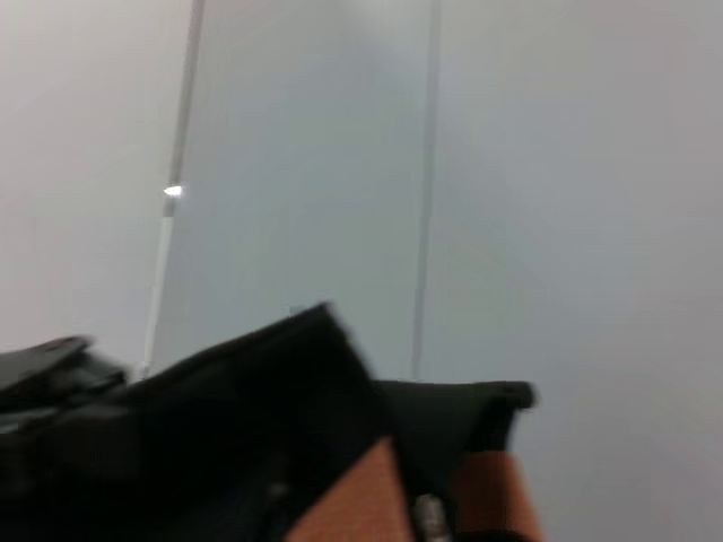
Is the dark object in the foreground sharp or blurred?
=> It is blurred, with soft edges.
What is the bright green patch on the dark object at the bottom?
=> There is no bright green patch there; the coloured parts next to the dark object are orange-brown.
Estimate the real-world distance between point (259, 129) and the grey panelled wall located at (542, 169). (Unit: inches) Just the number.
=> 15.4
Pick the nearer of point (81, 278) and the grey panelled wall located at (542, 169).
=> grey panelled wall located at (542, 169)
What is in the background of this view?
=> A plain, pale grey wall-like surface with long seams running up it.
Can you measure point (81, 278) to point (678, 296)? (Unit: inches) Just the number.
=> 25.2
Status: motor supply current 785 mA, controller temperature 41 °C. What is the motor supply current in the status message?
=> 785 mA
